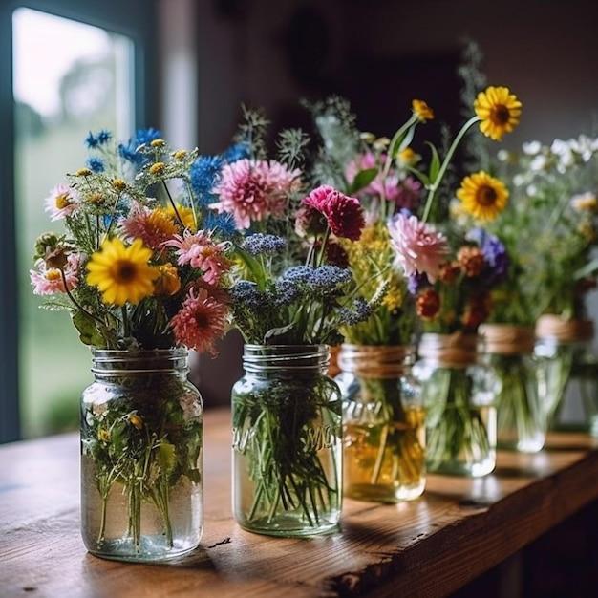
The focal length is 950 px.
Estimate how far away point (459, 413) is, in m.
1.389
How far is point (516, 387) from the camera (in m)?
1.602
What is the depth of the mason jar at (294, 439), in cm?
99.6
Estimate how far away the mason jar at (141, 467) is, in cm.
89.8
